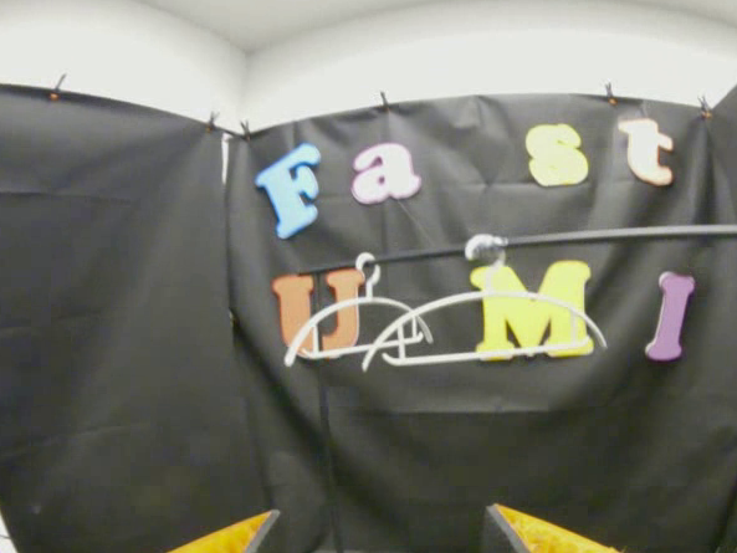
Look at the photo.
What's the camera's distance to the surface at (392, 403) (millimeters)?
Maybe 1112 millimeters.

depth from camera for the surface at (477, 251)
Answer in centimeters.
Looks like 54.4 centimeters.

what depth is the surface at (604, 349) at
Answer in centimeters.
That's 92.8 centimeters.

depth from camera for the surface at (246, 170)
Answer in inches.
About 53.2 inches from the camera.

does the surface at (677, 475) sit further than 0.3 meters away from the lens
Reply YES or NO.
YES

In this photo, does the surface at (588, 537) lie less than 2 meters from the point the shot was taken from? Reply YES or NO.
YES

